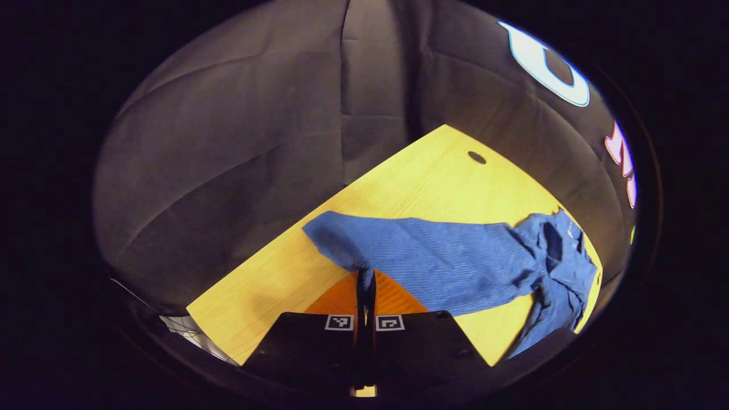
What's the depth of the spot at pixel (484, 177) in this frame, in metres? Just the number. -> 0.325
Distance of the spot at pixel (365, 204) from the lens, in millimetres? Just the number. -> 238
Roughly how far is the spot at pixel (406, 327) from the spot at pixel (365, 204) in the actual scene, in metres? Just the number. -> 0.188
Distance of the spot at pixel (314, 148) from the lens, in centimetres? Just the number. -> 58.2
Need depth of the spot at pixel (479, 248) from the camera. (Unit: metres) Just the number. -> 0.211
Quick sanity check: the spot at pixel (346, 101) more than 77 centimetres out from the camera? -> No
